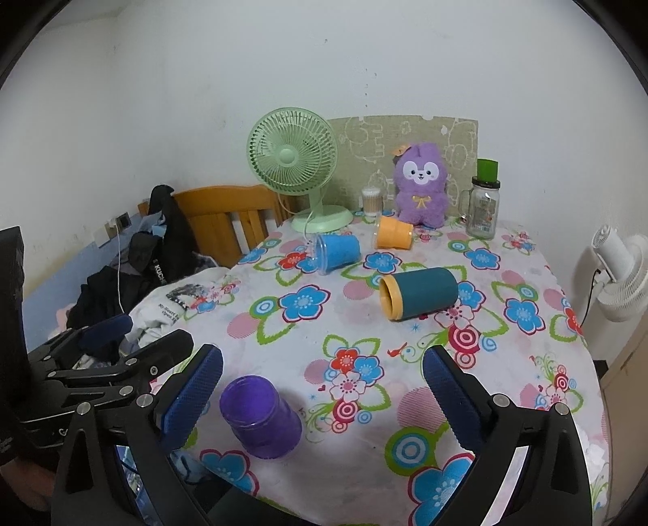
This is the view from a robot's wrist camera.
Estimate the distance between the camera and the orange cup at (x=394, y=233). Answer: 483 millimeters
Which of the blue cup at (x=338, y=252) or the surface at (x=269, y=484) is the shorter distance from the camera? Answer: The surface at (x=269, y=484)
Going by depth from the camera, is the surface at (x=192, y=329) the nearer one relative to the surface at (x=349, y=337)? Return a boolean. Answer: False
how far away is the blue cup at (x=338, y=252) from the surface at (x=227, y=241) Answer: 689 millimeters
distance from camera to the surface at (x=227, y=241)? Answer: 983 millimeters
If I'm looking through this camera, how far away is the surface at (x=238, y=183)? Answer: 835 millimeters
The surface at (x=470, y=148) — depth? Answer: 513 millimeters
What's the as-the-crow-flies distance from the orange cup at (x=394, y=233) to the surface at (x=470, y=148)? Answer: 355 millimeters
